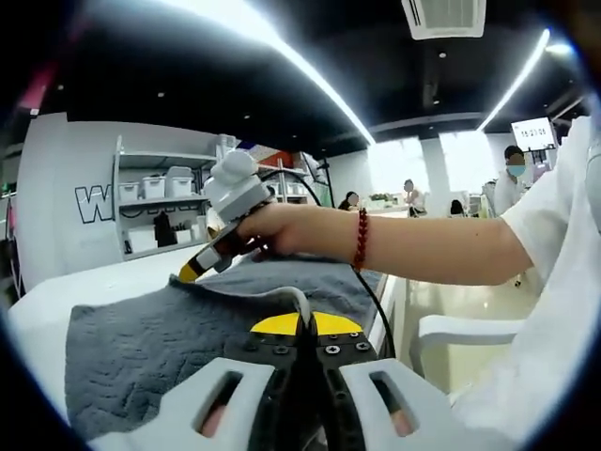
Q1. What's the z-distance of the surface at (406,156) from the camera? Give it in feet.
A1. 14.9 ft.

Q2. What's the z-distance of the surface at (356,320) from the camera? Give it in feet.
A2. 0.6 ft.

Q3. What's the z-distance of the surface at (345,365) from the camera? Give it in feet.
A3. 0.2 ft.

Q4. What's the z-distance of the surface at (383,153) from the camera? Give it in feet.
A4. 15.9 ft.

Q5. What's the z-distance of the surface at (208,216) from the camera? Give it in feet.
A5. 5.7 ft.

